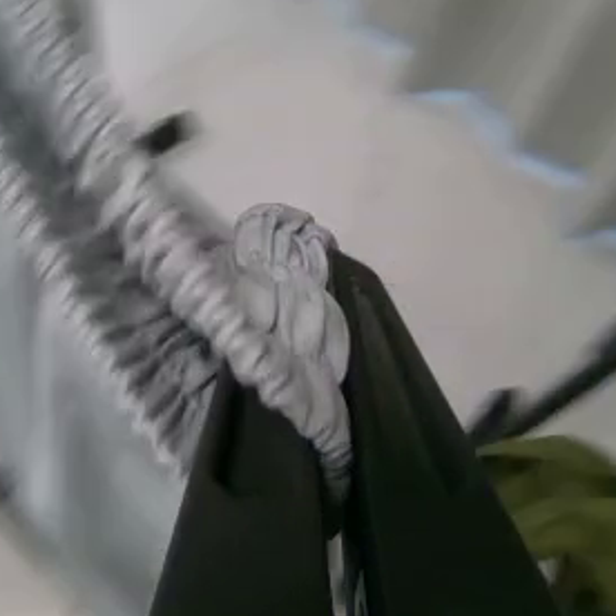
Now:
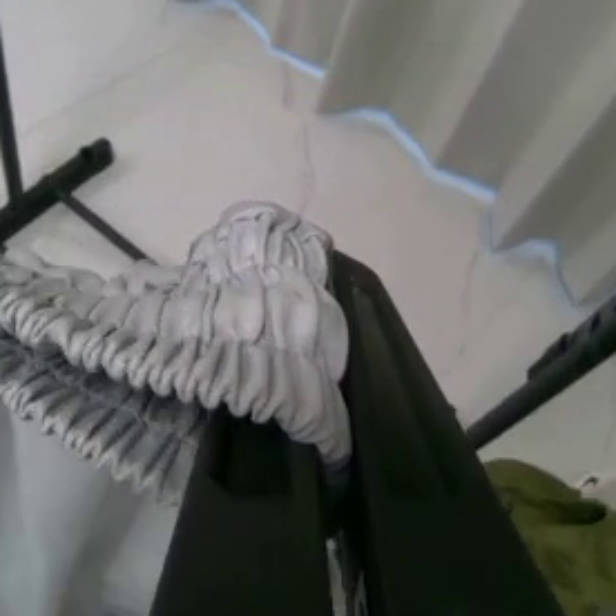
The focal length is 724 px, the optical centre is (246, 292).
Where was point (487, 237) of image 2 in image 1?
[559, 224]
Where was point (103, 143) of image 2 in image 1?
[191, 114]
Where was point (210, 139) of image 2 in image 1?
[290, 114]
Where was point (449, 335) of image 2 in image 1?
[520, 319]
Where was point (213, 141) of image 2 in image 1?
[293, 117]
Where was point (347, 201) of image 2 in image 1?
[423, 181]
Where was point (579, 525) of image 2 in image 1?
out of view
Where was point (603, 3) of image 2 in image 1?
out of view
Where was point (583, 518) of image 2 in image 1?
out of view
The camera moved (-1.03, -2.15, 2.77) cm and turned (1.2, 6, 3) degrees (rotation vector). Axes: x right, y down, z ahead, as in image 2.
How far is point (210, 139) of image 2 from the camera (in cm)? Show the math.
Same point in image 1: (290, 114)
Lens distortion: small
Corrected for the turn = (290, 114) rotated by (-1.2, -6, -3) degrees = (205, 130)
Parallax in y = 130 − 139 = -9 px, too small to triangulate
Estimated depth ≈ 132.5 cm
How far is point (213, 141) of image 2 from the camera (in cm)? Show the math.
Same point in image 1: (293, 117)
Lens distortion: small
Corrected for the turn = (293, 117) rotated by (-1.2, -6, -3) degrees = (208, 133)
Parallax in y = 133 − 141 = -8 px, too small to triangulate
Estimated depth ≈ 132.6 cm
